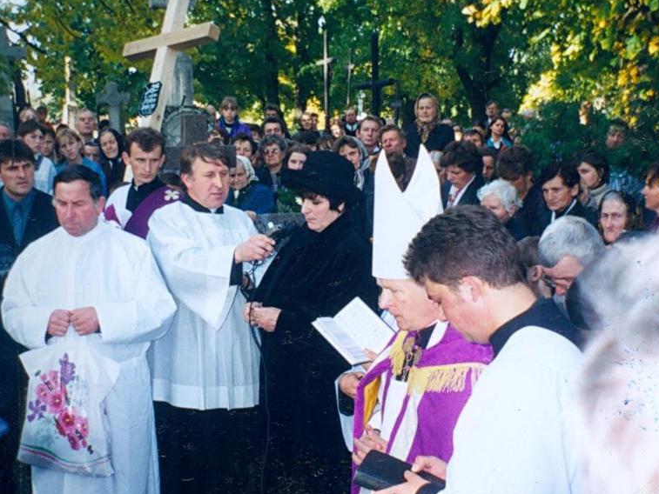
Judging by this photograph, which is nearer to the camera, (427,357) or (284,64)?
(427,357)

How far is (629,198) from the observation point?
14.4 ft

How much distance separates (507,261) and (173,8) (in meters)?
6.21

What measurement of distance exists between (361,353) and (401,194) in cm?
70

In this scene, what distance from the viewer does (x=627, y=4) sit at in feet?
32.1

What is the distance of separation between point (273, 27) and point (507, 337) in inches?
1038

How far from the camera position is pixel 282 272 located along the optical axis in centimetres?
394

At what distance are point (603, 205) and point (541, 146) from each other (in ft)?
6.15

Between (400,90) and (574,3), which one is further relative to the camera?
(400,90)

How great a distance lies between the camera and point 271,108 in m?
11.9

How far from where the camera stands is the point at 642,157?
5721 mm

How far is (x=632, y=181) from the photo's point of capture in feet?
19.1

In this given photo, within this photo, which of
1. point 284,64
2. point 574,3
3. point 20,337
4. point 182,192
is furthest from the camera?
point 284,64

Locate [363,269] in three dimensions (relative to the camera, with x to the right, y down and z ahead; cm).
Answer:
(18, 12, 384)

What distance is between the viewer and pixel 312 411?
382 cm

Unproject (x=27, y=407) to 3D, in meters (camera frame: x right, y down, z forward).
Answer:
(-1.41, 0.75, 3.38)

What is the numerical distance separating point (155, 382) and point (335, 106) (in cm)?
2643

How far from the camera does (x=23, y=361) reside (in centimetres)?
336

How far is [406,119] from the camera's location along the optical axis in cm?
2678

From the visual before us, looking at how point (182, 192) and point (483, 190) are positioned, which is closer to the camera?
point (182, 192)

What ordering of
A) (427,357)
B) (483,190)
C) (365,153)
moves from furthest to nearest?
1. (365,153)
2. (483,190)
3. (427,357)

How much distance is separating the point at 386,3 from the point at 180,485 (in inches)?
708

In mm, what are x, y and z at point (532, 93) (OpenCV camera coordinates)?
(7016, -5312, 25481)
